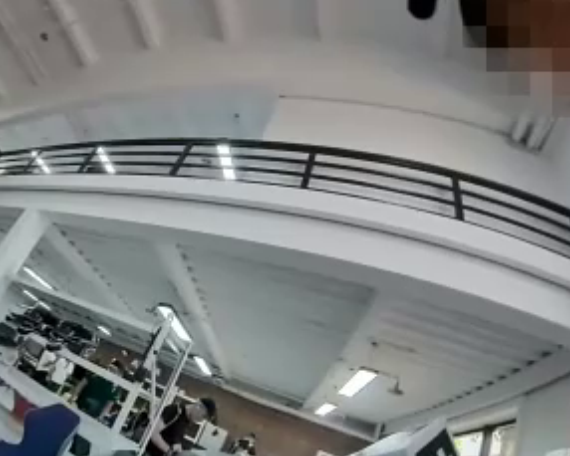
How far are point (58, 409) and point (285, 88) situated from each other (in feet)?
14.509

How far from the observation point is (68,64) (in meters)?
5.094

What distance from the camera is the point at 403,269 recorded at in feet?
6.963

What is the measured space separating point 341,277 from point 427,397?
3.304m

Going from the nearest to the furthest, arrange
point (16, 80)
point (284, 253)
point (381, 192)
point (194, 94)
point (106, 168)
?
point (284, 253)
point (381, 192)
point (106, 168)
point (194, 94)
point (16, 80)

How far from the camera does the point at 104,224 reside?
8.227ft

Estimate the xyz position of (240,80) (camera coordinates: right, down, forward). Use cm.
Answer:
(-51.1, -210.4, 432.9)

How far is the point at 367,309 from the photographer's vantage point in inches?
107.86

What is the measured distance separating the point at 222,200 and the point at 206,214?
16.6 cm

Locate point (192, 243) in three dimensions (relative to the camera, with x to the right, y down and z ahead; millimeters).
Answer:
(-752, 116, 2459)

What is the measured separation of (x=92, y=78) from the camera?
493.2cm

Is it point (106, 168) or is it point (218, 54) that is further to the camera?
point (218, 54)

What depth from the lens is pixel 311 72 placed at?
4392mm

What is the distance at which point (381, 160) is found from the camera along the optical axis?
321.2 cm

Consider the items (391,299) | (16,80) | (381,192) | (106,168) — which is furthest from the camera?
(16,80)

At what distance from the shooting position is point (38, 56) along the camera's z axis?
484.4cm

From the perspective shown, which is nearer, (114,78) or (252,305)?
(252,305)

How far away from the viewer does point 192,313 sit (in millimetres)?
4052

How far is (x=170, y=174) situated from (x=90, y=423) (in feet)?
8.201

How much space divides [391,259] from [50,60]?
7.158 meters

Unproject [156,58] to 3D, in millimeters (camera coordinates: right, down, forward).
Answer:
(-2002, -3157, 4988)

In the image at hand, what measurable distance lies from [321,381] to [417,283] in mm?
3456
